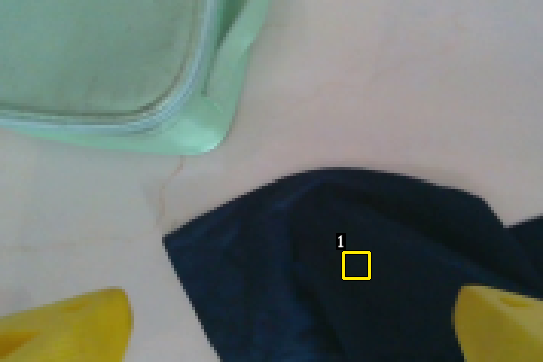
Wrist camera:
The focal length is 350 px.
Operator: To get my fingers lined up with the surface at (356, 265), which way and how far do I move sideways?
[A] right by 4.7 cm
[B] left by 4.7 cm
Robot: A
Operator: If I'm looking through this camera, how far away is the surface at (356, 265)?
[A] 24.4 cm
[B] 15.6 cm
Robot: A
